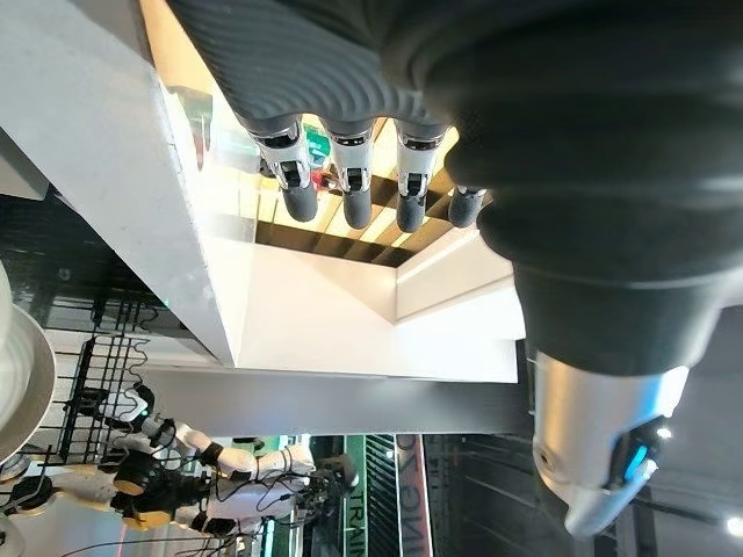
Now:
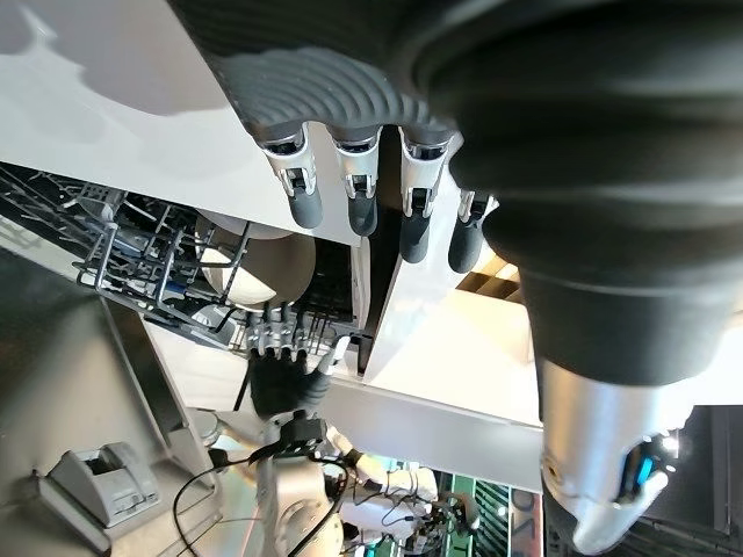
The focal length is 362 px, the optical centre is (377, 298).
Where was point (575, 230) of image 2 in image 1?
on the gripper
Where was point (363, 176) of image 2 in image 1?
moved
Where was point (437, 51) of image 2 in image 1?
on the gripper
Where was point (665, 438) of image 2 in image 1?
on the gripper
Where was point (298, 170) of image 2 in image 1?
moved
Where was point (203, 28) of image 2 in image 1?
on the gripper
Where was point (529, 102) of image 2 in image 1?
on the gripper
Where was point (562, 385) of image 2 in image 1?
on the gripper
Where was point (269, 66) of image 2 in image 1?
on the gripper
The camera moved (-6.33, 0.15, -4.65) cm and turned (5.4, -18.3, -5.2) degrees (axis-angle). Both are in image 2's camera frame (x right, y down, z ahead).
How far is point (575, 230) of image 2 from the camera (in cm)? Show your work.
In image 1: it moves with the camera, so can't triangulate
Depth by eye ≈ 5.5 cm
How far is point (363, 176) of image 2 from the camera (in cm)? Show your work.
In image 1: it moved, so can't triangulate
Depth by eye ≈ 14.8 cm
